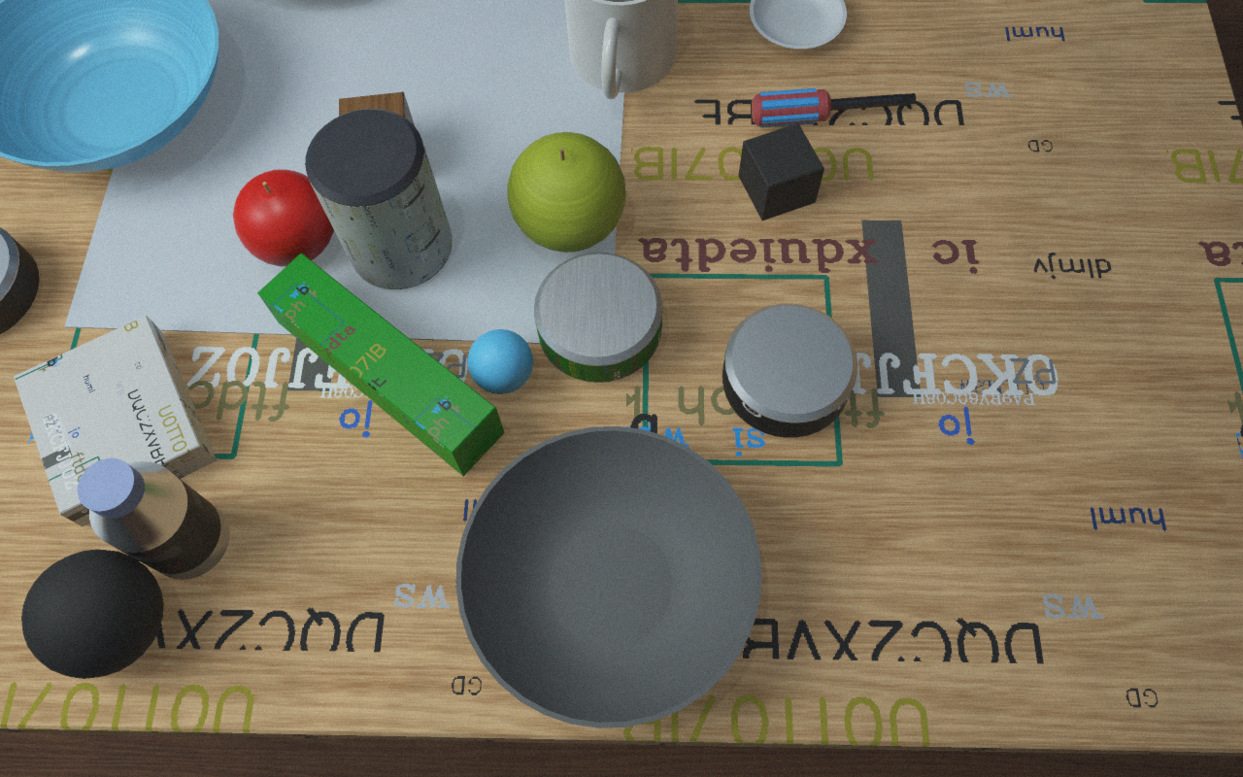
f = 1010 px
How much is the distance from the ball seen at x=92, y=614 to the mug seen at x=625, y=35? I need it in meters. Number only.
0.506
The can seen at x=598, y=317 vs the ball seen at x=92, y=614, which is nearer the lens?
ball
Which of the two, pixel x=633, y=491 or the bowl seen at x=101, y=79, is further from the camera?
bowl seen at x=101, y=79
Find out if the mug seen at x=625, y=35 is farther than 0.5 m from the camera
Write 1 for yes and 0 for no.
1
